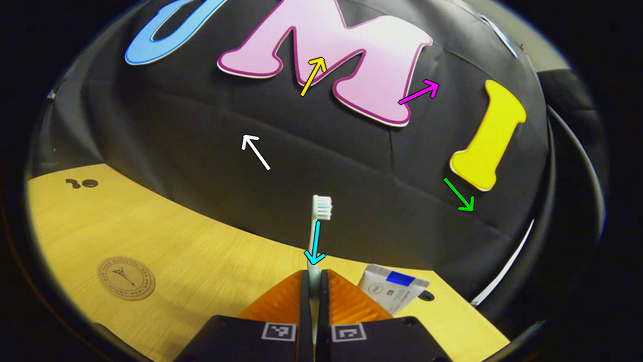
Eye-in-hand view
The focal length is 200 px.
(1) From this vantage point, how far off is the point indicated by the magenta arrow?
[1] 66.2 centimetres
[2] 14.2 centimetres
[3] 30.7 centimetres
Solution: 3
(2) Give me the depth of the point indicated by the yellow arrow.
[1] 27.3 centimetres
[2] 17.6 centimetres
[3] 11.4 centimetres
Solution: 1
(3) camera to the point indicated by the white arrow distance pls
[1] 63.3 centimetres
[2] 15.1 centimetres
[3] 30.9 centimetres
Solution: 3
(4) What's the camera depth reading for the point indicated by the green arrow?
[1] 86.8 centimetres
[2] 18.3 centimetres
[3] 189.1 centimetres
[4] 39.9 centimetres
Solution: 4
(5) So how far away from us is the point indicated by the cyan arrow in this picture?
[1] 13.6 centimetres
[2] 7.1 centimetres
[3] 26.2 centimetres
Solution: 1
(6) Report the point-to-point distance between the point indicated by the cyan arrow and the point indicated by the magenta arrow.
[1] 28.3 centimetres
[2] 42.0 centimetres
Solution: 2
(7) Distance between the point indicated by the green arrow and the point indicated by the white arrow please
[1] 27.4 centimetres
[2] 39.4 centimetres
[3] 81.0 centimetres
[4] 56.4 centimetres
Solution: 4
